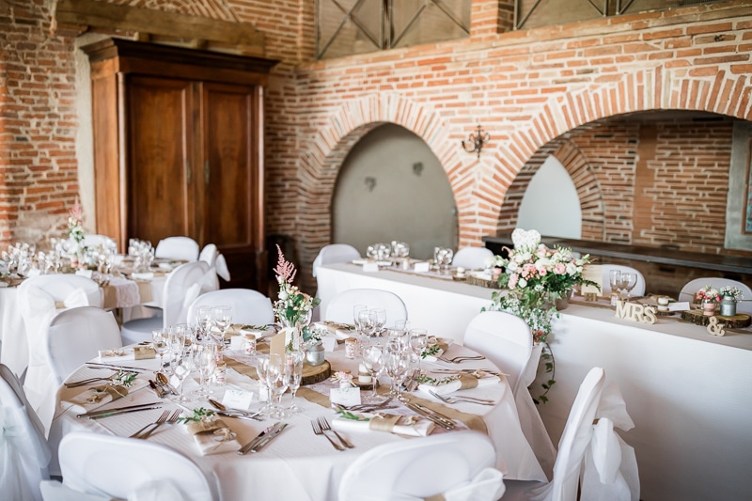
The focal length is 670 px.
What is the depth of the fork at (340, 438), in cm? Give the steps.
Endpoints: (318, 417), (350, 449)
True size ≈ 16.3 cm
Size in pixels = √((350 - 318)² + (449 - 417)²) = 45 px
Depth = focal length × true size / size in pixels = 670 × 16.3 / 45 = 242.7 cm
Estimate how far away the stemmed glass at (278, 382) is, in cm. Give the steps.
Endpoints: (275, 353), (279, 419)
True size ≈ 24.4 cm
Size in pixels = √((279 - 275)² + (419 - 353)²) = 66 px
Depth = focal length × true size / size in pixels = 670 × 24.4 / 66 = 247.7 cm
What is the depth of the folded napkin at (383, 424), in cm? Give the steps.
Endpoints: (332, 420), (435, 428)
True size ≈ 37.5 cm
Size in pixels = √((435 - 332)² + (428 - 420)²) = 103 px
Depth = focal length × true size / size in pixels = 670 × 37.5 / 103 = 243.9 cm
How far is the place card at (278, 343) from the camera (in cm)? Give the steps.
Endpoints: (284, 330), (283, 360)
True size ≈ 11.7 cm
Size in pixels = √((284 - 283)² + (360 - 330)²) = 30 px
Depth = focal length × true size / size in pixels = 670 × 11.7 / 30 = 261.3 cm
